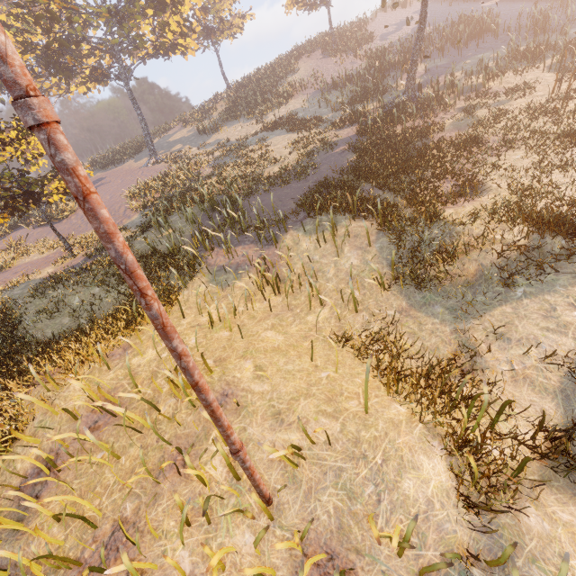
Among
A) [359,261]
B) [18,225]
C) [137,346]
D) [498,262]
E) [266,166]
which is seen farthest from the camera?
[18,225]

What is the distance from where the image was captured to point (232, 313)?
30.8 ft

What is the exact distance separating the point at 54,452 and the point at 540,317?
10896 millimetres

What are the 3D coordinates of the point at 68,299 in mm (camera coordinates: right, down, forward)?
(-8977, 461, 11797)

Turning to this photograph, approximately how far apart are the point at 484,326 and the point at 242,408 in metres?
5.64

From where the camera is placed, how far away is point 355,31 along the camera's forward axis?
121 feet

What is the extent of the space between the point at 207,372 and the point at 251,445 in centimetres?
219

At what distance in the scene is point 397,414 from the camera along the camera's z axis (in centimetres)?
517

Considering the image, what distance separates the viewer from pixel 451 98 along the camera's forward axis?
17.1 metres

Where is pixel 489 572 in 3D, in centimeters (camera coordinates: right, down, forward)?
(246, 348, 352)

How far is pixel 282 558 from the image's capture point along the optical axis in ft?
13.5

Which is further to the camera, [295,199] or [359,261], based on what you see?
[295,199]

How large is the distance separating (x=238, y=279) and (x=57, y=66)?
29.9 m

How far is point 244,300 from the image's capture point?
988cm

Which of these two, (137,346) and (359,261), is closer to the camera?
(137,346)

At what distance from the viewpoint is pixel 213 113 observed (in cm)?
3559

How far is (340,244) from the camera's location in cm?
1029

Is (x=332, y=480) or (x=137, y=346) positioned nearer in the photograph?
(x=332, y=480)

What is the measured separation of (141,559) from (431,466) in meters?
4.44

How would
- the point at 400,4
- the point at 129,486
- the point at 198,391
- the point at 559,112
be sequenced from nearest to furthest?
1. the point at 198,391
2. the point at 129,486
3. the point at 559,112
4. the point at 400,4

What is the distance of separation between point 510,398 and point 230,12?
44986 millimetres

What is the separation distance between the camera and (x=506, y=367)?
5.90 metres

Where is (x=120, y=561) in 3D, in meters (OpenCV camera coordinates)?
(-2.43, 3.95, 4.16)
